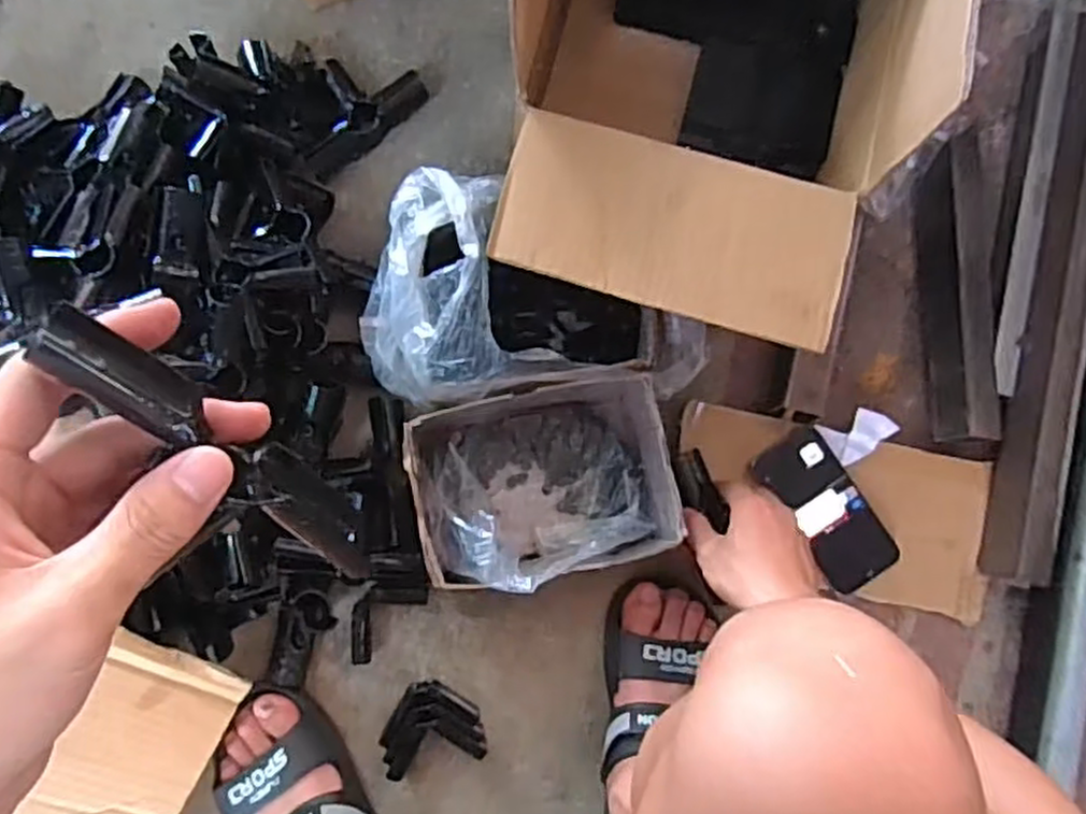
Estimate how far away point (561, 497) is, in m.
0.621
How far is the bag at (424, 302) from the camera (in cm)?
65.6
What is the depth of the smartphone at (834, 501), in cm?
71.6
